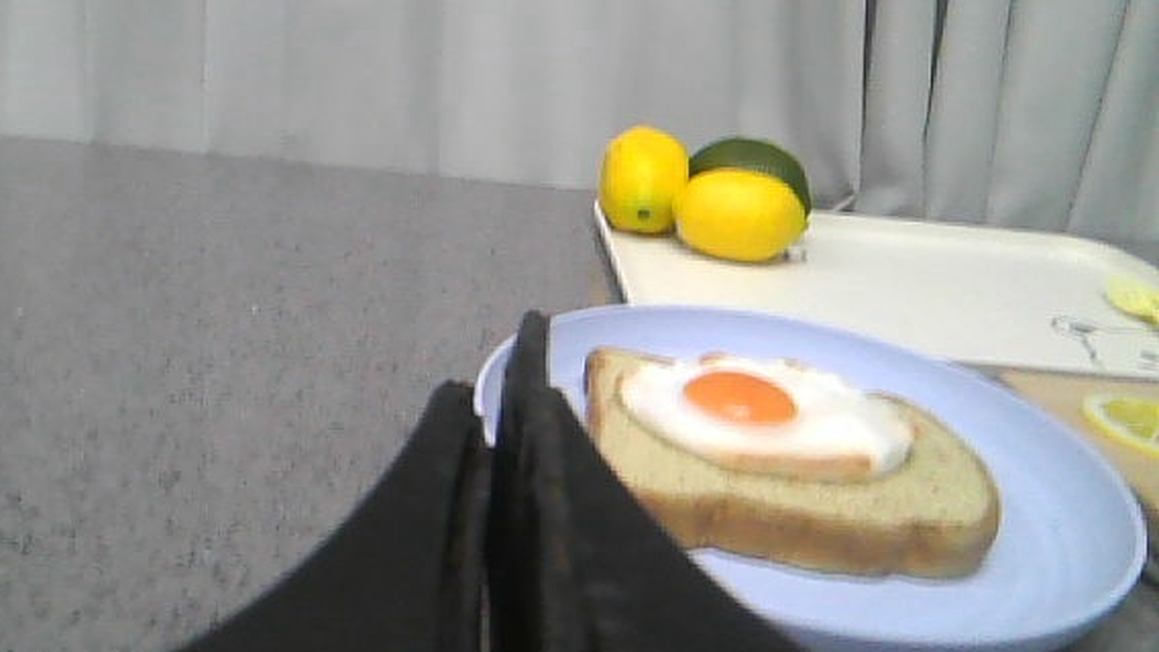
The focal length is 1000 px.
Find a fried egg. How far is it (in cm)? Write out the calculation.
Location: (754, 416)
Endpoints: (620, 397), (911, 433)
Apparent size = √((911 - 620)² + (433 - 397)²) = 293 px
Actual size ≈ 10.2 cm
Depth = focal length × actual size / apparent size = 1000 × 10.2 / 293 = 34.8 cm
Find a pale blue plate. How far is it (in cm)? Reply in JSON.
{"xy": [1066, 559], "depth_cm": 33.4}
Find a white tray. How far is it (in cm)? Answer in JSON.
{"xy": [999, 296], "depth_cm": 63.2}
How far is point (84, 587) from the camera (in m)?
0.286
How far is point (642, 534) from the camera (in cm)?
8.6
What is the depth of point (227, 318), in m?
0.483
